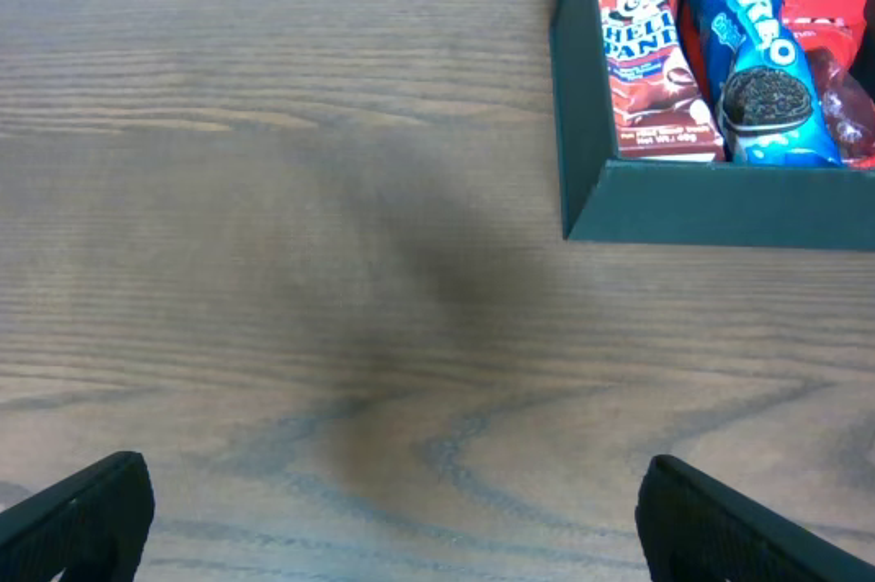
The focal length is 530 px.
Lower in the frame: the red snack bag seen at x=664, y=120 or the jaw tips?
The jaw tips are lower in the frame.
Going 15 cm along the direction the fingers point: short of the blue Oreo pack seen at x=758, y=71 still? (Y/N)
Y
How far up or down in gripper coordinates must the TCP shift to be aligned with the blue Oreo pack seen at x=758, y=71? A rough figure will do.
For the arm to point straight at the blue Oreo pack seen at x=758, y=71, its up/down shift in the gripper frame is 0.06 m up.
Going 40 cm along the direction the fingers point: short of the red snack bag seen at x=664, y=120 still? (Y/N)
N
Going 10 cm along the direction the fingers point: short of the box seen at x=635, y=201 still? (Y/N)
Y
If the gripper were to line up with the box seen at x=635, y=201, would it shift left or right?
Easy: right.
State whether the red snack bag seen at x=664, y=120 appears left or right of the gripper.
Pretty sure it's right.
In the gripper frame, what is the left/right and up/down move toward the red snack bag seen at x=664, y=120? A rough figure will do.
The alignment correction needed for the red snack bag seen at x=664, y=120 in the gripper's own frame is 0.15 m to the right and 0.03 m up.
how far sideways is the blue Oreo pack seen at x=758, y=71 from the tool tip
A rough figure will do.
Roughly 0.19 m to the right for the blue Oreo pack seen at x=758, y=71.
